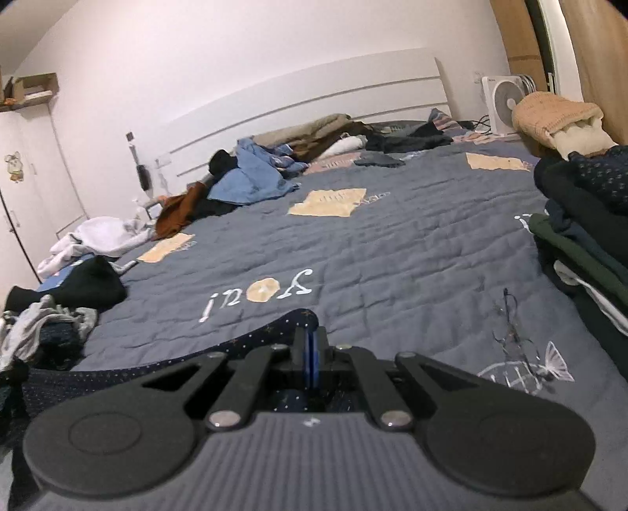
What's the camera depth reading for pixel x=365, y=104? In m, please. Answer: 1.43
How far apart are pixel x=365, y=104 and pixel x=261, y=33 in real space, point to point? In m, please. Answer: 0.77
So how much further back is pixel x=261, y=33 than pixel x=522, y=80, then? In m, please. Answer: 0.26
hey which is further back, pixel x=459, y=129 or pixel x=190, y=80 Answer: pixel x=190, y=80
